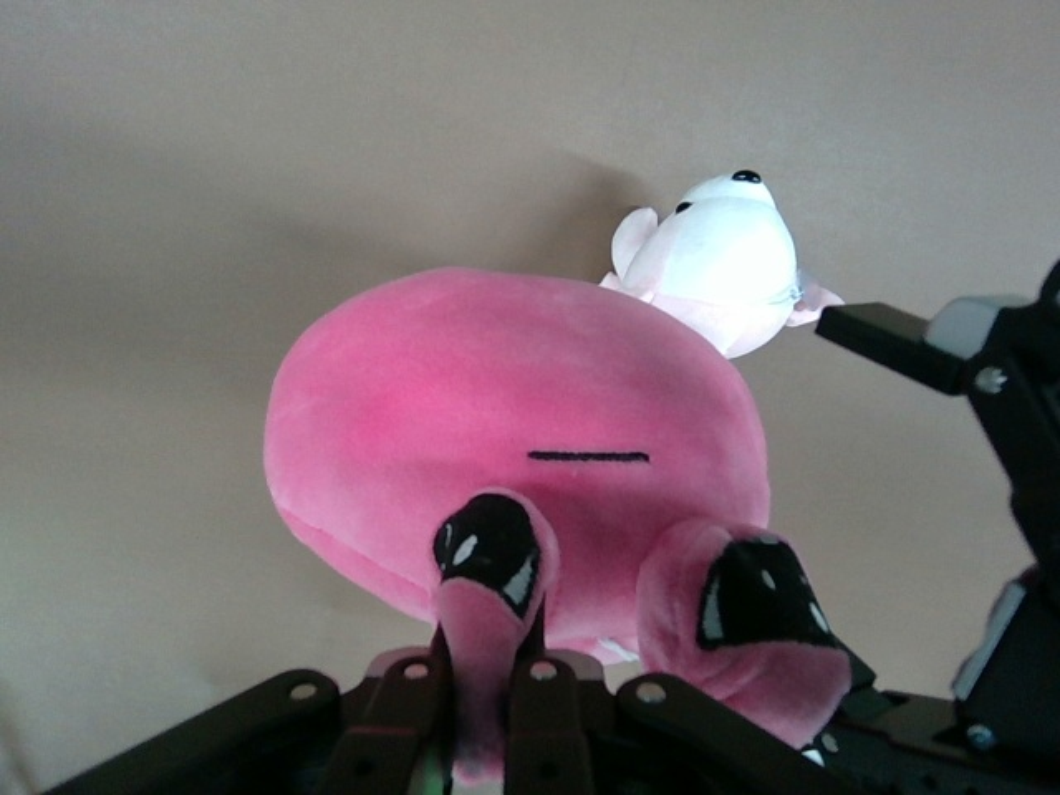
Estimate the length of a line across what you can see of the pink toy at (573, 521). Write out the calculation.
Physical size ≈ 13.4 cm
Edges: (376, 594), (765, 451)
Size in pixels = √((765 - 376)² + (594 - 451)²) = 414 px
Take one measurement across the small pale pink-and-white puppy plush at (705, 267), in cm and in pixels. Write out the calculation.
Physical size ≈ 9.2 cm
Edges: (671, 216), (758, 347)
Size in pixels = √((758 - 671)² + (347 - 216)²) = 157 px
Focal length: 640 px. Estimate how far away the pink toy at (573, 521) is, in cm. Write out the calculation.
Depth = focal length · physical size / size in pixels = 640 · 13.4 / 414 = 20.7 cm
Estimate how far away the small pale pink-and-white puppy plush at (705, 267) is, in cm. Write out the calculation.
Depth = focal length · physical size / size in pixels = 640 · 9.2 / 157 = 37.5 cm
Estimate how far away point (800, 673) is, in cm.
14.7
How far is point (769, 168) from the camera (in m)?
0.50
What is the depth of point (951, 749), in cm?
16.0
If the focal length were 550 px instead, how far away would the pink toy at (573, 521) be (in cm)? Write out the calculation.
Depth = focal length · physical size / size in pixels = 550 · 13.4 / 414 = 17.8 cm
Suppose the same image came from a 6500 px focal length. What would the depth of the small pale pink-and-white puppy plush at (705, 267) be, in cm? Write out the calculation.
Depth = focal length · physical size / size in pixels = 6500 · 9.2 / 157 = 380.9 cm
